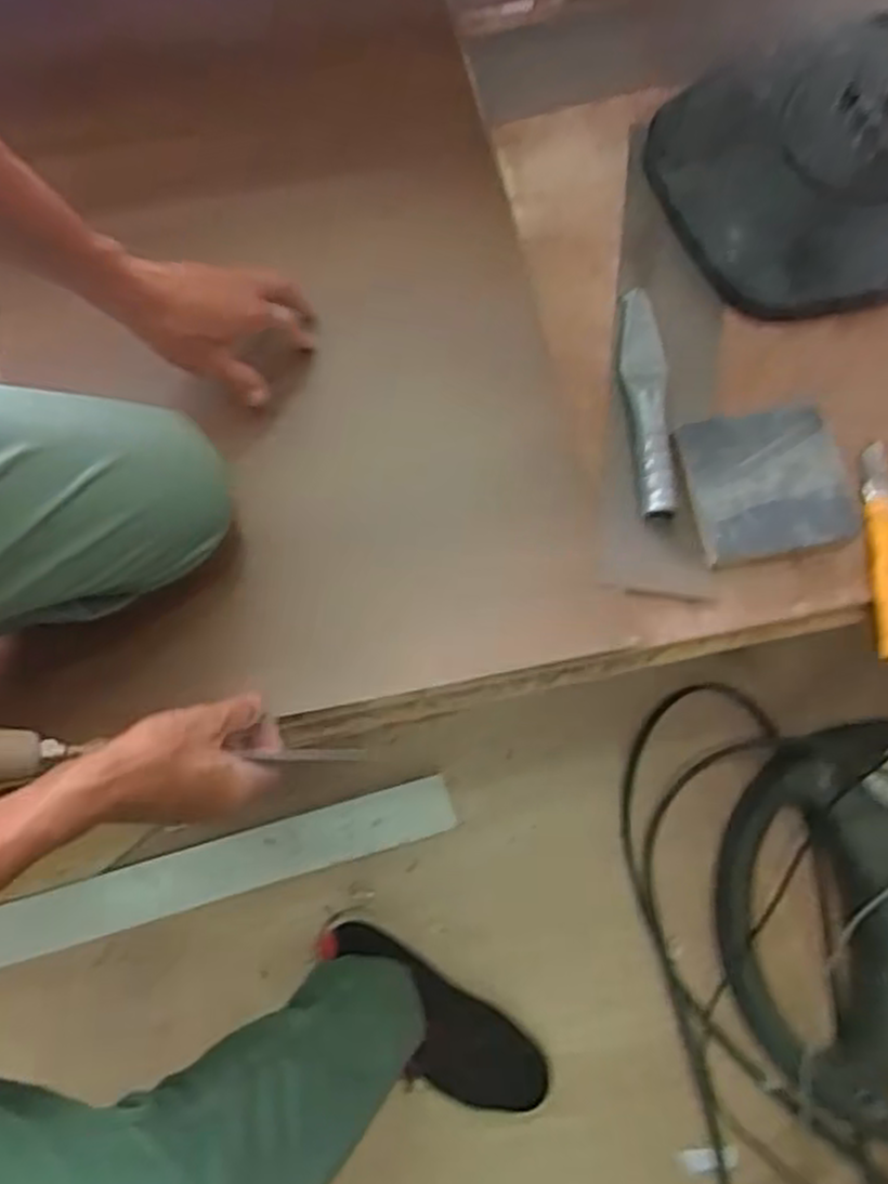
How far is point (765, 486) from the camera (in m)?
0.623
